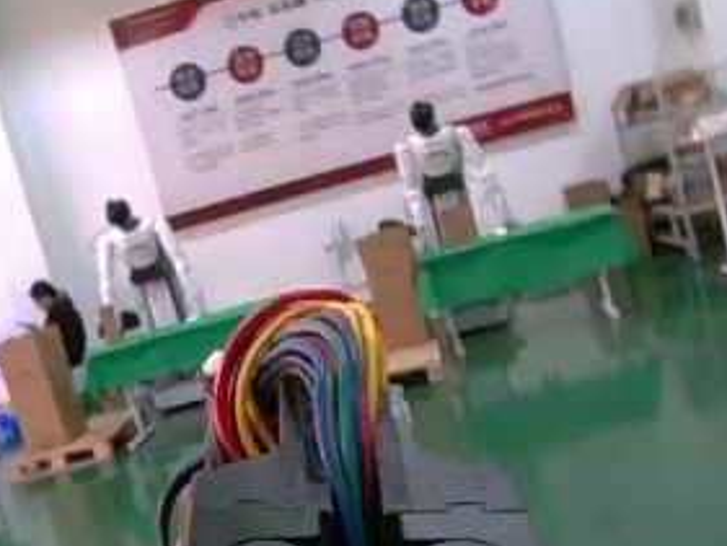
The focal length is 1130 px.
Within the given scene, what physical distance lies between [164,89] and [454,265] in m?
3.087

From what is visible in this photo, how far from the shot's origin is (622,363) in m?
6.006

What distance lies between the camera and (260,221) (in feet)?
28.324

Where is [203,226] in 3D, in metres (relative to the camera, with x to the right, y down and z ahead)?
(-1.233, -0.339, 8.609)

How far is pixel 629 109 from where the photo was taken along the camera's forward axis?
337.09 inches

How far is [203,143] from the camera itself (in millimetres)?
8550

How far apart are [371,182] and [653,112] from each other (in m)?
2.076

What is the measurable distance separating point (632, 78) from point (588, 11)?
580 mm

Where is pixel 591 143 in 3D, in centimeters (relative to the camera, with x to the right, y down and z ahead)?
(165.1, -92.5, 867.5)

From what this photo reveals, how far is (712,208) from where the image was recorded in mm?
8239

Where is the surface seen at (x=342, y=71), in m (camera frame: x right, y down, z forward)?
(-0.177, -1.458, 8.557)

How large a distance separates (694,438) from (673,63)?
474.4 centimetres

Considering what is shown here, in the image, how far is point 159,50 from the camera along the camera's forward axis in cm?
848.1

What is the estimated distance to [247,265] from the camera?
866.2cm

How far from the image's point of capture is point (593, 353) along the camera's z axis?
6332 mm

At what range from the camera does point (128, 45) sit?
8463 millimetres
